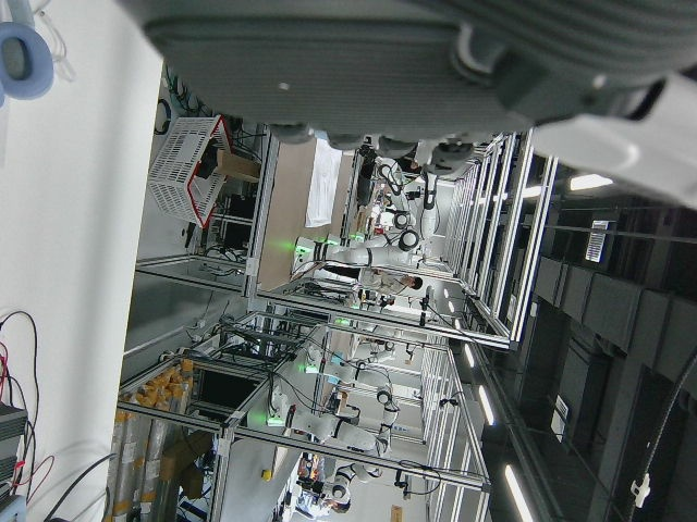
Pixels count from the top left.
Find the distance between the point at column 141, row 145 and the camera. A rough figure will do.
Answer:
1022 mm.
What depth would a depth sensor at the camera report for the point at column 353, row 89? A rough figure will do.
Answer:
102 mm.
Along the viewing direction, how far away is the point at column 31, row 48? A rough figure will do.
Answer:
718 mm.
Is the point at column 211, row 57 nearer to the camera than the point at column 95, row 132, or the other way round?
Answer:
The point at column 211, row 57.
Please verify whether the lens is less than 600 mm from the point at column 124, row 200.
Answer:
No.
From where this photo was taken, how far away is the point at column 12, row 225? A rough figure will do.
Answer:
844 mm.
